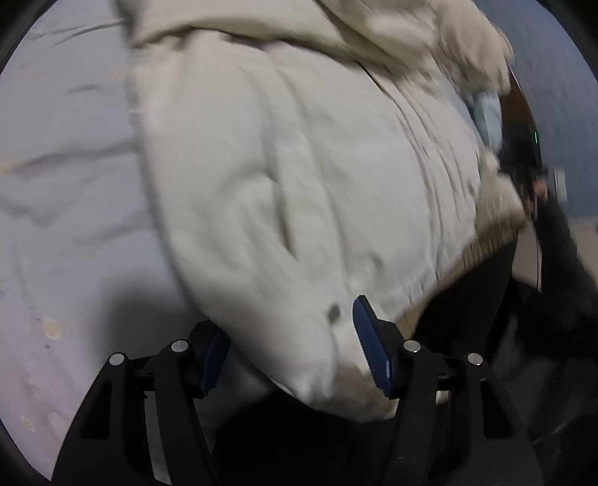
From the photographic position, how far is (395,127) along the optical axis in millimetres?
190

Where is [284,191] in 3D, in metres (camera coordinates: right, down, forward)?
(-0.007, -0.030, 0.125)

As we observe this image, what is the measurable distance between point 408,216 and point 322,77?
5.43 inches

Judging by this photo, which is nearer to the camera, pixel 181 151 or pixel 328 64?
pixel 181 151

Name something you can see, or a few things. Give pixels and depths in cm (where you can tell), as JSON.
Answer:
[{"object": "cream padded jacket", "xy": [299, 180], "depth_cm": 13.0}, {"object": "bed", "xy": [67, 209]}]

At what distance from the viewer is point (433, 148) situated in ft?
0.715

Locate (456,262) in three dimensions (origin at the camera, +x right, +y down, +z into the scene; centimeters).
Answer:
(22.2, 2.5, 26.6)

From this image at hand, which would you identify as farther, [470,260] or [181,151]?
[470,260]

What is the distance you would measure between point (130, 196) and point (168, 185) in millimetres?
34

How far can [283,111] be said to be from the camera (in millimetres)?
120

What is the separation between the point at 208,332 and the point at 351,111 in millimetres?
176

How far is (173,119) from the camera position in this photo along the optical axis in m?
0.091

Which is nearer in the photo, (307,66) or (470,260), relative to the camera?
(307,66)

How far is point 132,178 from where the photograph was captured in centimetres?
10.3

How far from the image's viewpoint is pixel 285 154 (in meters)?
0.125

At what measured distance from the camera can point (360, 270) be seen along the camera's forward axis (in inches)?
6.15

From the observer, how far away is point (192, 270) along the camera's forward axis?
96 millimetres

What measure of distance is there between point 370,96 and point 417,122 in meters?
0.076
